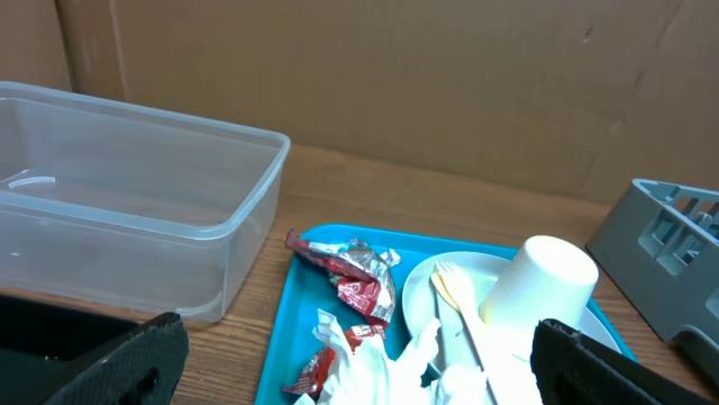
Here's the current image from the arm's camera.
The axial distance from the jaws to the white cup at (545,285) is 15 cm.
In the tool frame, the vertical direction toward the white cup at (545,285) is down.
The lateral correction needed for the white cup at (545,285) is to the right.
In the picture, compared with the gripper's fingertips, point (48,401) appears lower.
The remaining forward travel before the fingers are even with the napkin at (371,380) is 7 cm.
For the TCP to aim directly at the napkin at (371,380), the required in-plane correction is 1 cm right and 11 cm down.
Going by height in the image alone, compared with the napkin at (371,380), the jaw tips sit higher.
